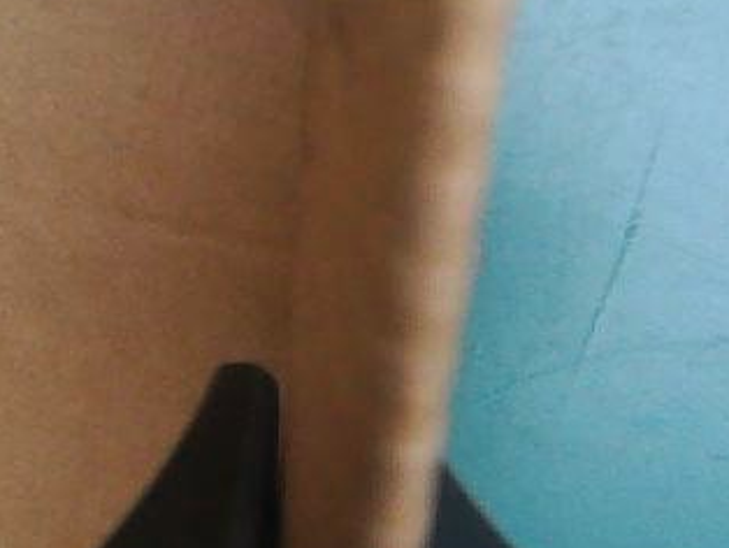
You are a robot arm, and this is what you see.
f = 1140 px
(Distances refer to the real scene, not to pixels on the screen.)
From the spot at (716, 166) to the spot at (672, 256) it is 0.7 inches.
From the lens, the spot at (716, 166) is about 8.4 inches away.
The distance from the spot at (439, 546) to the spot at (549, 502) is 5.5 inches.
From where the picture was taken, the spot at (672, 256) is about 8.5 inches away.
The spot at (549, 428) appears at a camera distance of 8.7 inches.
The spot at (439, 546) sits 3.5 inches from the camera.
